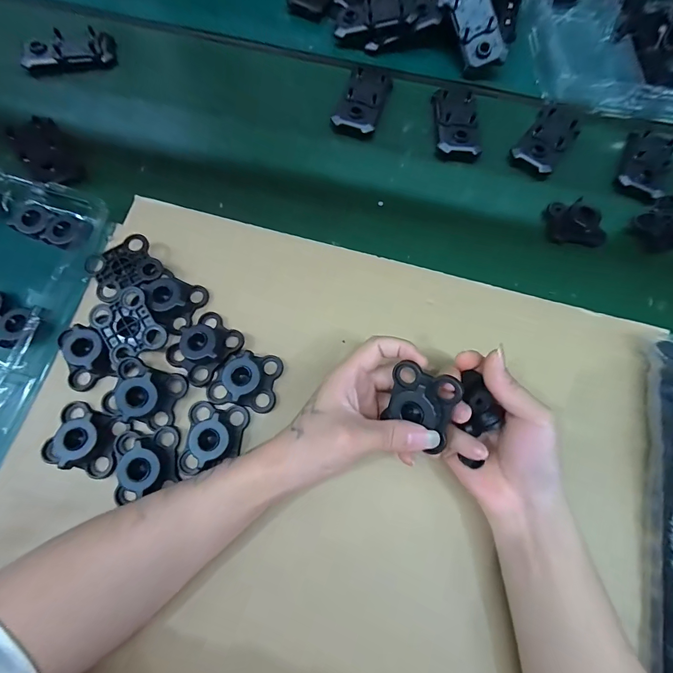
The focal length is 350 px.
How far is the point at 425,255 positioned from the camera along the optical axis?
1.275 feet

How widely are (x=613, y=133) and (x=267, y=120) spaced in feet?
1.434

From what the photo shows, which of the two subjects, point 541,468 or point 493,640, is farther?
point 493,640

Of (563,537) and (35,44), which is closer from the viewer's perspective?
(563,537)

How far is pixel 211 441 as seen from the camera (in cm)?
28.9

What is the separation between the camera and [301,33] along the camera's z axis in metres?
0.479

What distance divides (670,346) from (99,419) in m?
0.503

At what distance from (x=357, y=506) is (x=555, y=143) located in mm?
468

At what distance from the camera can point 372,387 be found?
0.896 ft

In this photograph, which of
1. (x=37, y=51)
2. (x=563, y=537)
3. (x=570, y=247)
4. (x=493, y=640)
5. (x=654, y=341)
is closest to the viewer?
(x=563, y=537)

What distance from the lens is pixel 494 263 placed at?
392 millimetres

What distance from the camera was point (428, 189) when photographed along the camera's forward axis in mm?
416

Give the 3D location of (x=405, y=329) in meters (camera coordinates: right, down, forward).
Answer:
(0.066, -0.007, 0.337)

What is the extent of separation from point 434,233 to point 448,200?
50 millimetres

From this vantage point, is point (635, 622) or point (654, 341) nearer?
point (635, 622)

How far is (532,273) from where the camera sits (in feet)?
1.264

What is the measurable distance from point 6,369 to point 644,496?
1.795 feet

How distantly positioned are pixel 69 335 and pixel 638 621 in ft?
1.706

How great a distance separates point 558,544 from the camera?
23.6 cm

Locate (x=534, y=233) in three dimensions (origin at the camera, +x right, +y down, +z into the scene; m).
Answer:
(0.226, -0.118, 0.402)

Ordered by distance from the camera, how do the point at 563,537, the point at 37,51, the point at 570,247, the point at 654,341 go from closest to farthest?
the point at 563,537
the point at 654,341
the point at 570,247
the point at 37,51

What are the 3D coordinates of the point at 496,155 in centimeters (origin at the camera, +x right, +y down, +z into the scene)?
(19.3, -21.9, 42.6)

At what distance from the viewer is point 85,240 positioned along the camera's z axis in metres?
0.339
